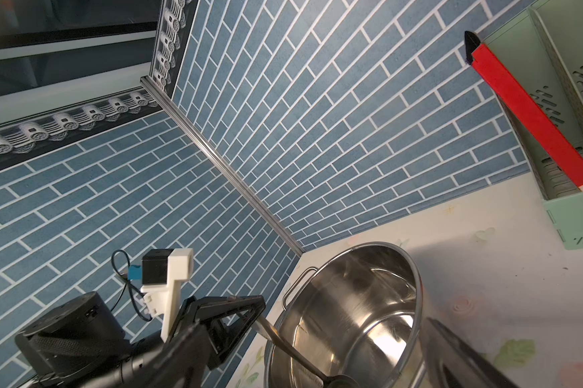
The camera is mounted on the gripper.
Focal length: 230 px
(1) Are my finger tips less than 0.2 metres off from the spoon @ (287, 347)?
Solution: No.
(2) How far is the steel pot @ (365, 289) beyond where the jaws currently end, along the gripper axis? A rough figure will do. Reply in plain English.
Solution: Along the tool axis, the steel pot @ (365, 289) sits beyond the tool tip by 0.27 metres.
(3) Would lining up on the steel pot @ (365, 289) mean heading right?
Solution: Yes.
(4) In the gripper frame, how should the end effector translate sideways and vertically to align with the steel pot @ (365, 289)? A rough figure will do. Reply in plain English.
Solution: To center the steel pot @ (365, 289) on the tool axis, the gripper moves 0.11 metres right and 0.26 metres down.
